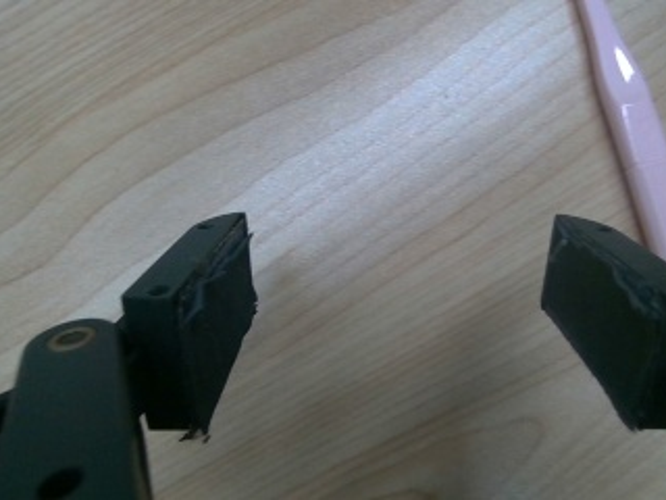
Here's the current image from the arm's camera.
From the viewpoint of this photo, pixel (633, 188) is 0.127m away.
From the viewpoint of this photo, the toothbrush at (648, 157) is 0.126m away.
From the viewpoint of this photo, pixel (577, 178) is 0.128m away.
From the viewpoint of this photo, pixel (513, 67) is 0.131m away.
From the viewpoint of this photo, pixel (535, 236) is 0.127m away.
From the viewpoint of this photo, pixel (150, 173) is 0.133m away.
